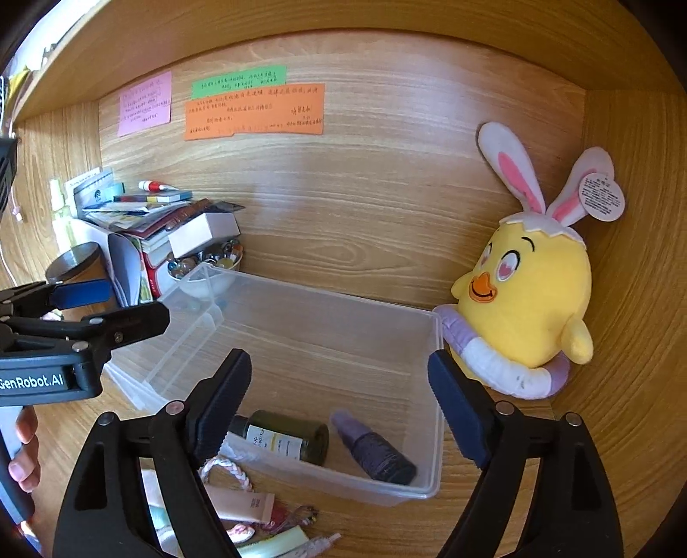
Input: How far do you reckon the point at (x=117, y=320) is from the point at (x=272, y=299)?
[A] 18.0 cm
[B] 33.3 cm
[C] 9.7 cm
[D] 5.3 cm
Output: [A]
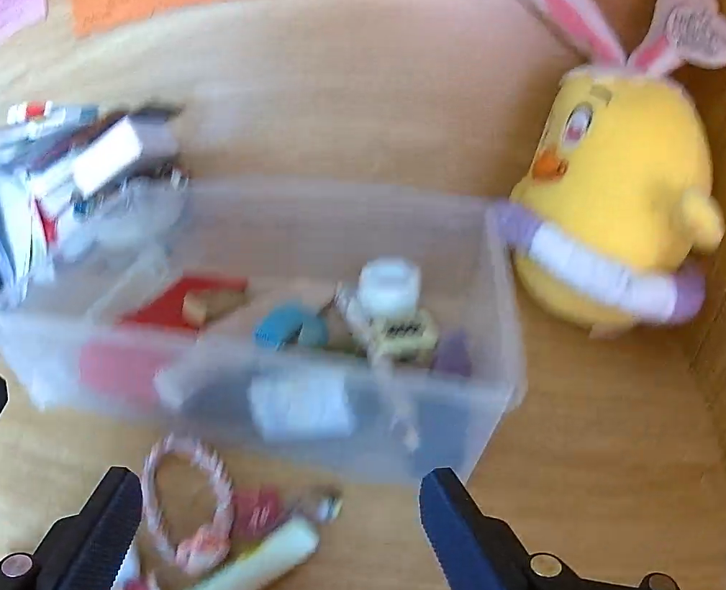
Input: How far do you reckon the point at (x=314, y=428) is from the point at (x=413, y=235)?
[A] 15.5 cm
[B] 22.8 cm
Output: [A]
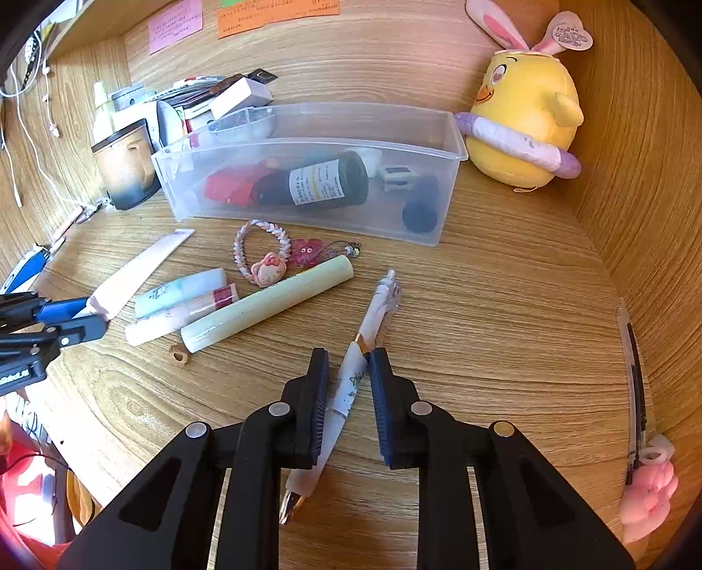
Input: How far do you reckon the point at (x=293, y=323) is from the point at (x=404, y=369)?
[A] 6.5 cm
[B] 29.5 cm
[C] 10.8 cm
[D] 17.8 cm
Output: [A]
